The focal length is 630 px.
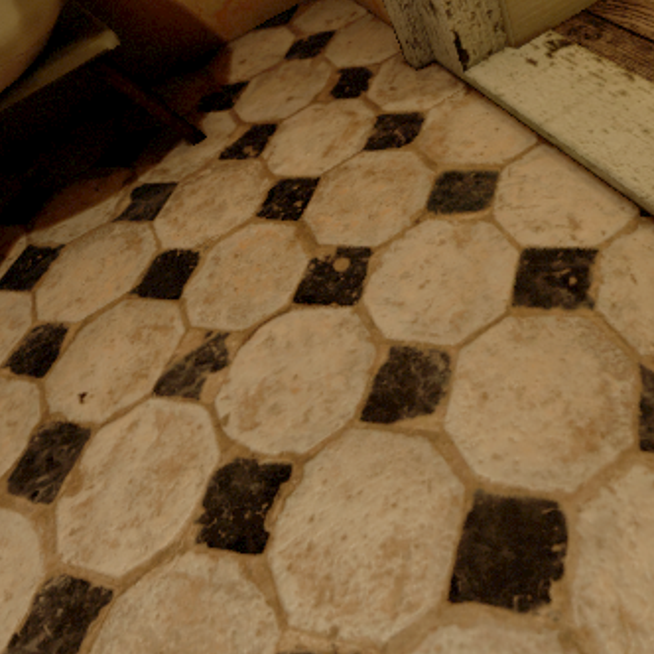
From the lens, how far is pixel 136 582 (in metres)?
1.00

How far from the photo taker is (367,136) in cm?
137

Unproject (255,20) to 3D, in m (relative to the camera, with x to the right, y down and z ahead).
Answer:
(-0.22, -0.96, 1.89)

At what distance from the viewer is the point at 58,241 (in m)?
1.60

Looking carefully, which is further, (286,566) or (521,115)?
(521,115)

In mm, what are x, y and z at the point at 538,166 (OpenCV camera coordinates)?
(398, -301, 1107)

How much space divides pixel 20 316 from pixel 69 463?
45cm

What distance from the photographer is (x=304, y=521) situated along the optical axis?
0.94 metres

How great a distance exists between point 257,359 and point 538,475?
0.51 m

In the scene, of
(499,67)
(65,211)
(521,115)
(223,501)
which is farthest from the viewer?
(65,211)

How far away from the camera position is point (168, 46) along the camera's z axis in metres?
1.87

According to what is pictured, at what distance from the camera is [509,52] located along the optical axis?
1.29m

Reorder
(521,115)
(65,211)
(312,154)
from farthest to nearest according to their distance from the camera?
(65,211)
(312,154)
(521,115)

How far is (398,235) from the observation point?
1159mm

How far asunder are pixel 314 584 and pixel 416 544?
14cm

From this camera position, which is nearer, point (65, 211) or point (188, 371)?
point (188, 371)

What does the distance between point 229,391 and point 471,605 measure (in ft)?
1.70

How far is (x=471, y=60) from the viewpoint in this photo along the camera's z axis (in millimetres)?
1298

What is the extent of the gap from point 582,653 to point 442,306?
0.50 meters

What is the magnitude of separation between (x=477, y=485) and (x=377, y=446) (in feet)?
0.53

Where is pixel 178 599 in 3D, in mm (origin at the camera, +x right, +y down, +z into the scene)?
(-180, 343, 962)

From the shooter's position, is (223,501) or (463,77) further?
(463,77)

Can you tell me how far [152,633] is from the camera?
953 mm
